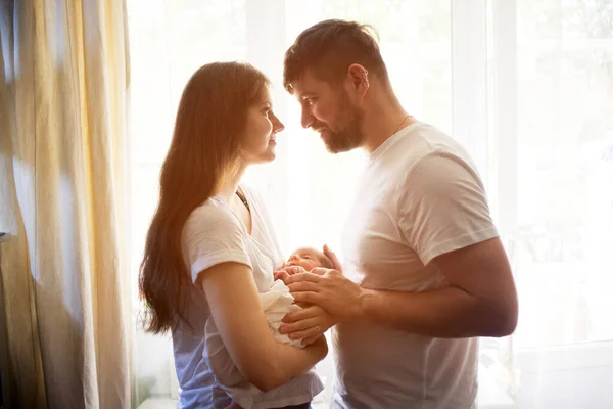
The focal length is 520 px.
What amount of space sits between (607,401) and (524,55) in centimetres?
144

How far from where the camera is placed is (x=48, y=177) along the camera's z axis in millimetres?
1641

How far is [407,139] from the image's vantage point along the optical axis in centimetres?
130

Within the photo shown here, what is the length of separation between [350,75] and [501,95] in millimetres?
917

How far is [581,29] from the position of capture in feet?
6.74

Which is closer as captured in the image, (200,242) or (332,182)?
(200,242)

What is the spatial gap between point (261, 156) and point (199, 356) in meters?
0.51

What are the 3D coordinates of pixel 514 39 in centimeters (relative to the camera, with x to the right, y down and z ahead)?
(81, -64, 204)

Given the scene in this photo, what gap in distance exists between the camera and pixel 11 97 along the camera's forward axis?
1.67m

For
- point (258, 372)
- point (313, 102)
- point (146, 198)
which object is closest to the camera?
point (258, 372)

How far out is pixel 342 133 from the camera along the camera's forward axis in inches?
57.6

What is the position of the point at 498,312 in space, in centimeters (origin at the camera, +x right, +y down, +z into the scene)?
(41, 23, 111)

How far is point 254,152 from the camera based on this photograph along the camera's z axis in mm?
1299

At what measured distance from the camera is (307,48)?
144 cm

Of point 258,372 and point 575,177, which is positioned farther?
point 575,177

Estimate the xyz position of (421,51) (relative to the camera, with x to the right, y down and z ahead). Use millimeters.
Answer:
(449, -597, 2047)

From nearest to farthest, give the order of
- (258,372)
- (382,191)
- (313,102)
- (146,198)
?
(258,372), (382,191), (313,102), (146,198)

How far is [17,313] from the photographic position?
1.68 metres

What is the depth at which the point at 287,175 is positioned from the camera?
6.68ft

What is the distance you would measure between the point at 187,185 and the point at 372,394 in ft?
2.17

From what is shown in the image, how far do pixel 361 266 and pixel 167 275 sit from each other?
1.52 ft

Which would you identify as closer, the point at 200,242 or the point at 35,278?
the point at 200,242

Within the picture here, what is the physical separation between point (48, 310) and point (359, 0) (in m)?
1.54
